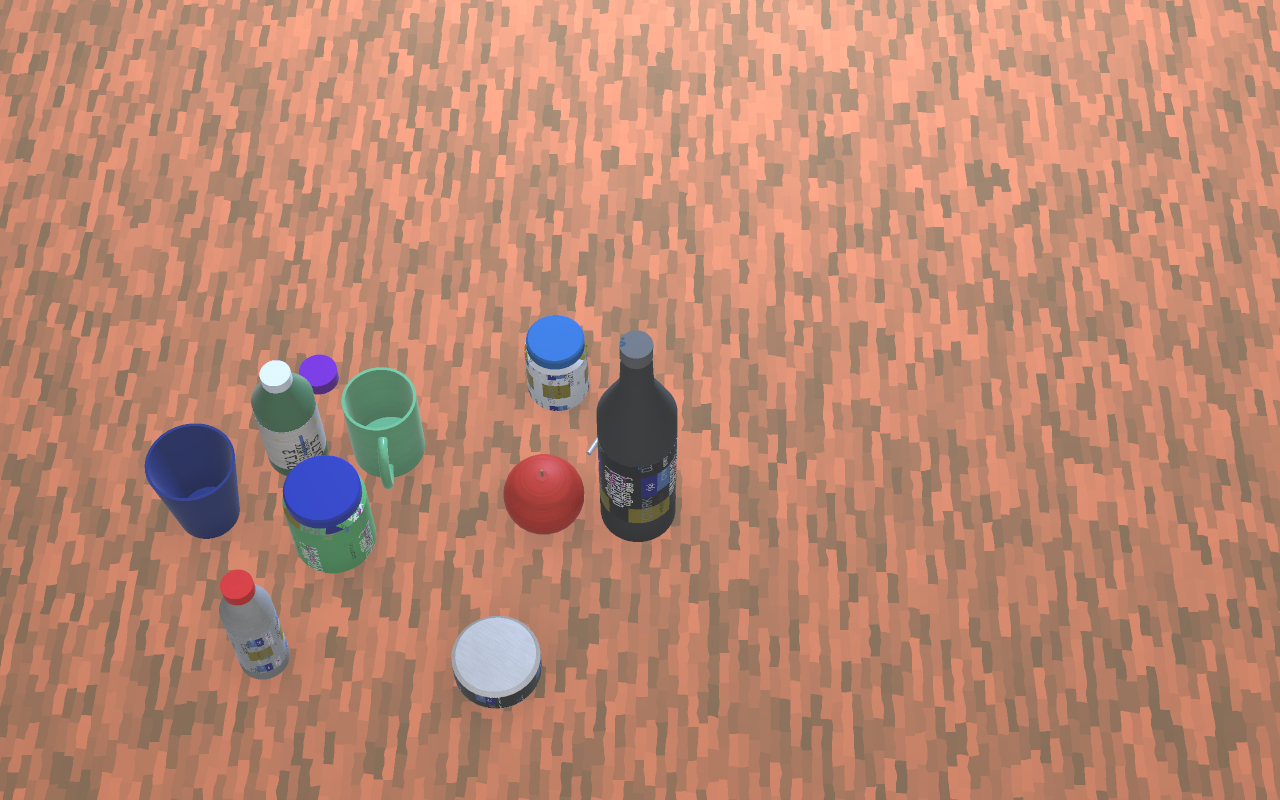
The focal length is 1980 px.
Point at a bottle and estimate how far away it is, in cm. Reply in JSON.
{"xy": [287, 417], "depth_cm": 193.8}
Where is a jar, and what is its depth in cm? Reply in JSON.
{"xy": [556, 363], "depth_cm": 199.0}
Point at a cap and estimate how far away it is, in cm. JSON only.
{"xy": [320, 373], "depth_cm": 207.5}
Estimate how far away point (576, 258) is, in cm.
217.3
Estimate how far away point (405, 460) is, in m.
2.010
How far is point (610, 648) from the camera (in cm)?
192.5
